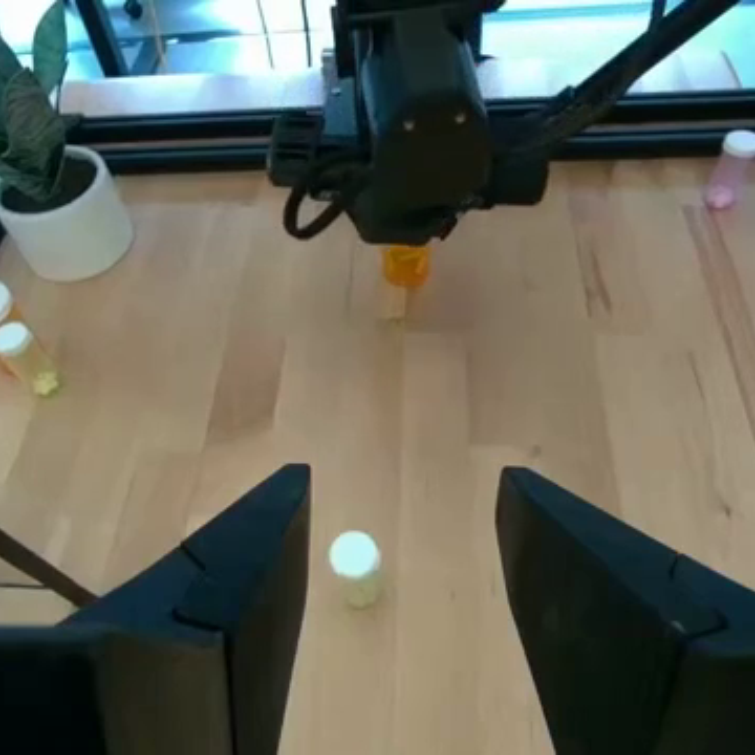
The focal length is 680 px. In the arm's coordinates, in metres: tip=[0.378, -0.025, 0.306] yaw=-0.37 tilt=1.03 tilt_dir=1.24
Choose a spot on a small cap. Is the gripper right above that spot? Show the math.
Small cap: pixel (355, 556)
Spot straight below the gripper: below the picture
Gap right in the picture ≈ -0.024 m
Gap up in the picture ≈ 0.103 m
Picture right, in the arm's axes = (cos(yaw), sin(yaw)) = (cos(-0.37), sin(-0.37)) = (0.932, -0.362)
Picture up, in the arm's axes = (-sin(yaw), cos(yaw)) = (0.362, 0.932)
Move = gap right * picture right + gap up * picture up = -0.024 * (0.932, -0.362) + 0.103 * (0.362, 0.932) = (0.015, 0.105) m
Target = tip + move = (0.378, -0.025) + (0.015, 0.105) = (0.393, 0.080) m
Distance to move = sqrt(0.015^2 + 0.105^2) = 0.106 m
Lined up (within 0.02 m)? 0.106 >= 0.02, so no
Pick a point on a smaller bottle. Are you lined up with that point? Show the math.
Smaller bottle: pixel (15, 347)
Spot straight below the gripper: below the picture
Gap right in the picture ≈ -0.264 m
Gap up in the picture ≈ 0.268 m
Picture right, in the arm's axes = (cos(yaw), sin(yaw)) = (cos(-0.37), sin(-0.37)) = (0.932, -0.362)
Picture up, in the arm's axes = (-sin(yaw), cos(yaw)) = (0.362, 0.932)
Move = gap right * picture right + gap up * picture up = -0.264 * (0.932, -0.362) + 0.268 * (0.362, 0.932) = (-0.149, 0.345) m
Target = tip + move = (0.378, -0.025) + (-0.149, 0.345) = (0.229, 0.320) m
Distance to move = sqrt((-0.149)^2 + 0.345^2) = 0.376 m
Lined up (within 0.02 m)? 0.376 >= 0.02, so no
